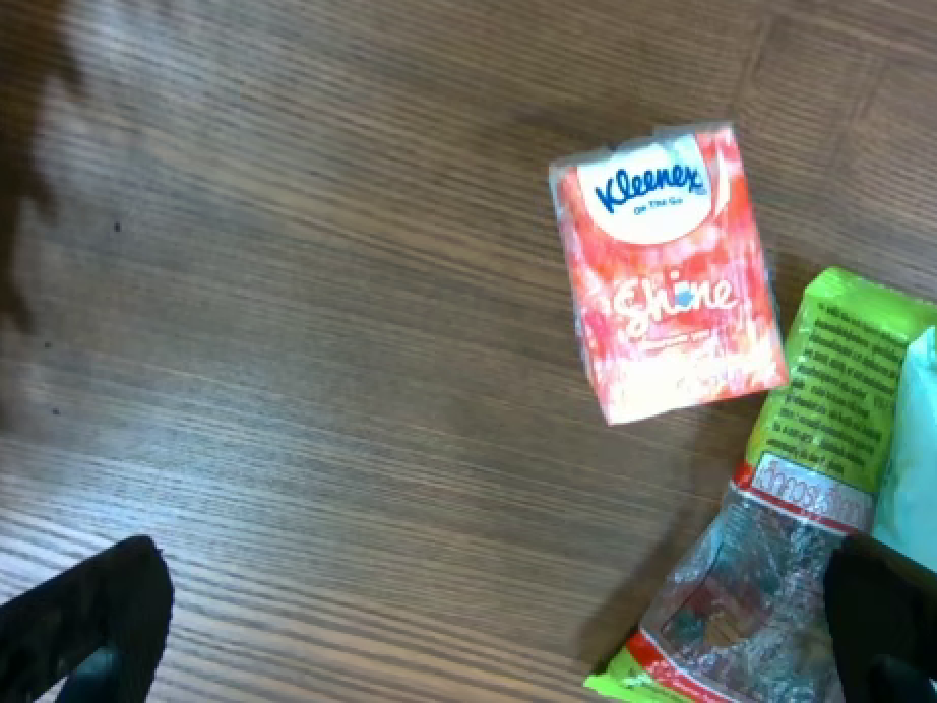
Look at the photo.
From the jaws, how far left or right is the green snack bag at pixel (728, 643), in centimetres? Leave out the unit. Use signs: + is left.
-7.5
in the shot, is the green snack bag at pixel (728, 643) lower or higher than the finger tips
lower
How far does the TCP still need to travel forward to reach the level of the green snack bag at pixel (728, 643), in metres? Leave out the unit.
0.079
